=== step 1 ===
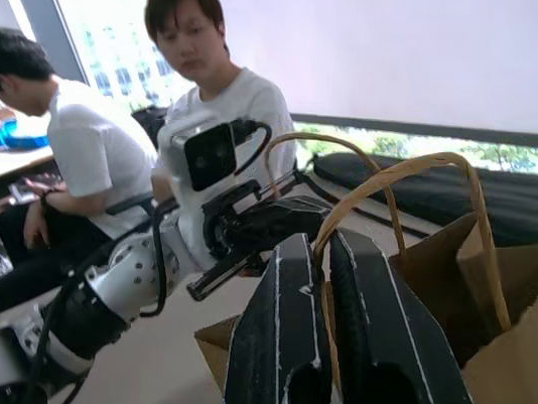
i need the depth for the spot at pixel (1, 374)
Around 11.1 in.
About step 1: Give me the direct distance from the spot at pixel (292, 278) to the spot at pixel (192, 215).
Around 8.4 in.
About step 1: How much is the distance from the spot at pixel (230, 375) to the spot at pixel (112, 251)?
Around 11.8 in.
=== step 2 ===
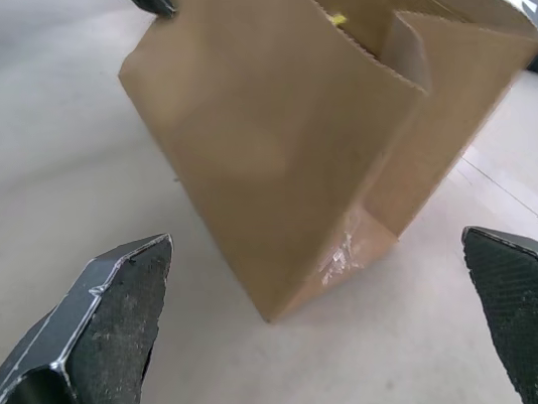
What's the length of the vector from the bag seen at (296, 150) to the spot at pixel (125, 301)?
Around 4.0 in.
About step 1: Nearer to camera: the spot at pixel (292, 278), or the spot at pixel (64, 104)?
The spot at pixel (292, 278).
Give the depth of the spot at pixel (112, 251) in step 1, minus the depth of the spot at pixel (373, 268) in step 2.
4.0 in.
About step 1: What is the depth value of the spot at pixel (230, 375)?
Around 2.4 in.
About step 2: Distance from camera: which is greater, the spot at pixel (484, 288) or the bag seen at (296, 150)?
The bag seen at (296, 150).
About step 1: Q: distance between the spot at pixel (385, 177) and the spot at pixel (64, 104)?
Around 44.5 in.
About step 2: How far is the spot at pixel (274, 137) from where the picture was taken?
Around 6.7 in.
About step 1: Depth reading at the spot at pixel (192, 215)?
Around 11.0 in.
